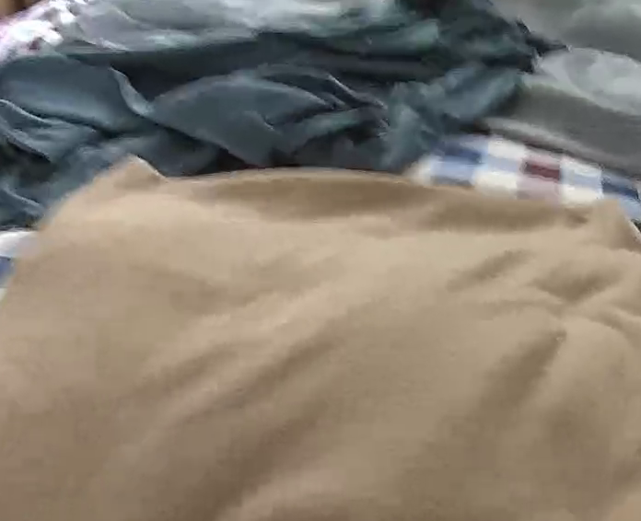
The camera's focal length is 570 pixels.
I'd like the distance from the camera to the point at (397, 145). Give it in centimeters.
31.9 cm
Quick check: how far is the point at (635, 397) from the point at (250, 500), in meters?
0.111 m
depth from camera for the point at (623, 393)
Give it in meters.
0.142 m
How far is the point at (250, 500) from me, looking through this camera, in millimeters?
126 mm
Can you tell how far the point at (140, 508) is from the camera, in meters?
0.127 m
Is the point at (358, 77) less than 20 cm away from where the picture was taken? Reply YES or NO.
NO
